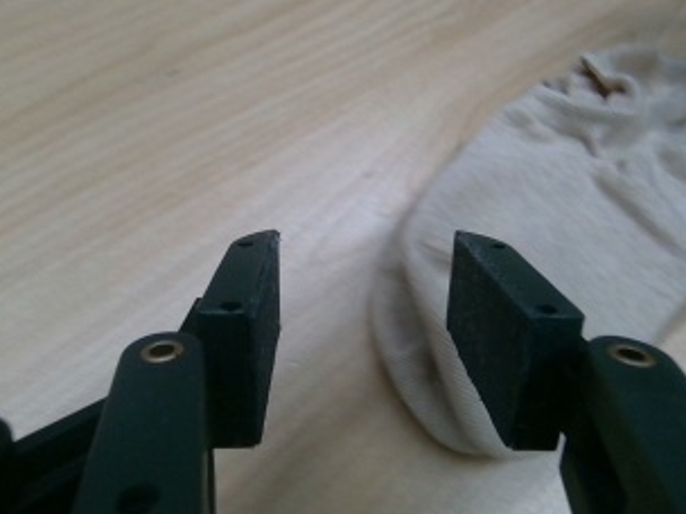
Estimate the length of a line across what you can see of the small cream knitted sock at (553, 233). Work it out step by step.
True span ≈ 8.4 cm
Endpoints: (464, 152), (660, 332)
Apparent span = √((660 − 464)² + (332 − 152)²) = 266 px
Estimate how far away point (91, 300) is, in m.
0.15
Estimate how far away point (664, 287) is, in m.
0.15
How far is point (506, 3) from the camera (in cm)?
24.3
